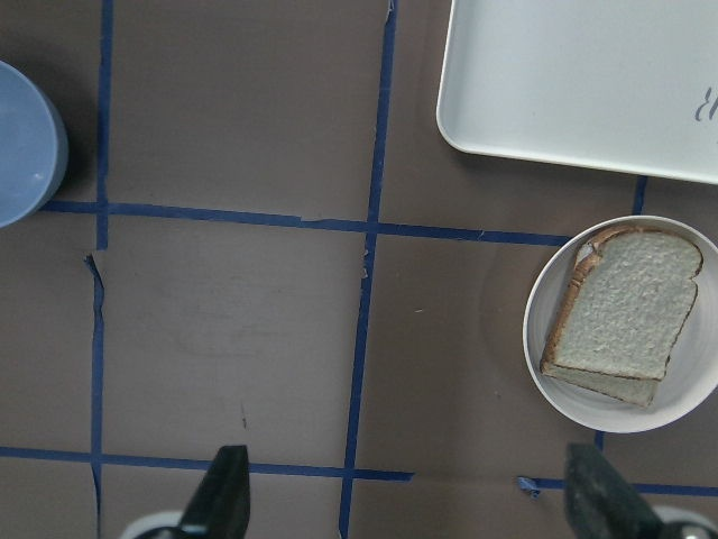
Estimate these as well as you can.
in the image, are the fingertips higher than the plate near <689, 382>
no
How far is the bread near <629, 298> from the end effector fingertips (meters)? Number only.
0.356
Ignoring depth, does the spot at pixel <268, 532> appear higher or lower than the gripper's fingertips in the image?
lower
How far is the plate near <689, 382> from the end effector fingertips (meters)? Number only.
0.442
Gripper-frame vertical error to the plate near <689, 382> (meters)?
down 0.083
